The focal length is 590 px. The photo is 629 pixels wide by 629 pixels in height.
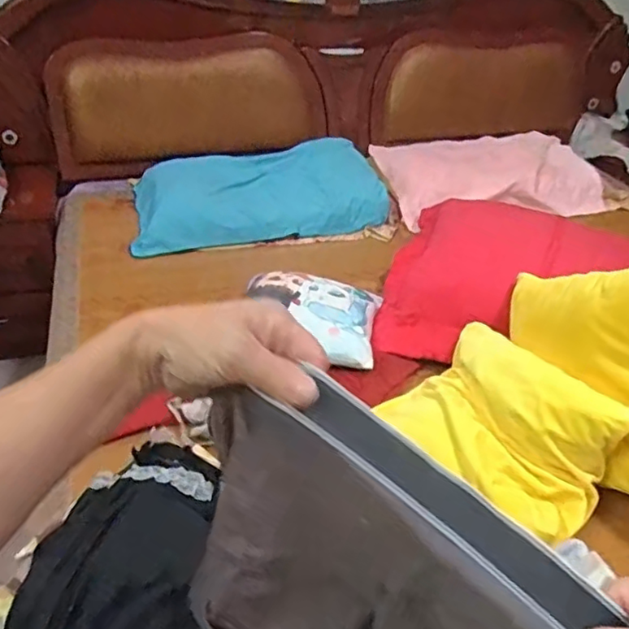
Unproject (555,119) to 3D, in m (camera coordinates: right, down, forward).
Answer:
(0.850, -0.687, 2.100)

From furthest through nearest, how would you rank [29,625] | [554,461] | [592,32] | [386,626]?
[592,32]
[554,461]
[29,625]
[386,626]

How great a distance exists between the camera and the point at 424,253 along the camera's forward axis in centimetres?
129.0

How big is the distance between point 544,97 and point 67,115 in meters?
1.547

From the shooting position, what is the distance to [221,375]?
1.141 ft

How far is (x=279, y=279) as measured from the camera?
1192 mm

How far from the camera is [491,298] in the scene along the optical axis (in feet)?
3.651

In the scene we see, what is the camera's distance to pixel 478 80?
1956mm

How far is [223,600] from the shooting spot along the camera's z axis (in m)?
0.388

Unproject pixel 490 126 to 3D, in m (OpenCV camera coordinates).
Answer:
(0.604, -0.647, 2.039)

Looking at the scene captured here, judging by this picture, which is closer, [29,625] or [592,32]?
[29,625]

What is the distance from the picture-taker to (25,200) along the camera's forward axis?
1.808 m

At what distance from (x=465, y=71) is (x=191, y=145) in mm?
917

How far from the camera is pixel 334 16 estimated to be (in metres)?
1.781

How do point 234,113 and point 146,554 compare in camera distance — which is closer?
point 146,554

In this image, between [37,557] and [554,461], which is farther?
[554,461]

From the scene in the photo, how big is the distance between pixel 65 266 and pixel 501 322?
3.212 feet

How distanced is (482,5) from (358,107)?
1.626 feet

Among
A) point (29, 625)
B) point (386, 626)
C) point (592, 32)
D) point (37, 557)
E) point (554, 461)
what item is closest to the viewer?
point (386, 626)

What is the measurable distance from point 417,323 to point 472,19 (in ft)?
4.008

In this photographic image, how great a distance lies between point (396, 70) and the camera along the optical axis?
182.3 centimetres

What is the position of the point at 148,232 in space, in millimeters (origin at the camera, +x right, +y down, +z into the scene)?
(-421, -207, 1482)

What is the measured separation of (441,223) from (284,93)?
2.537 ft
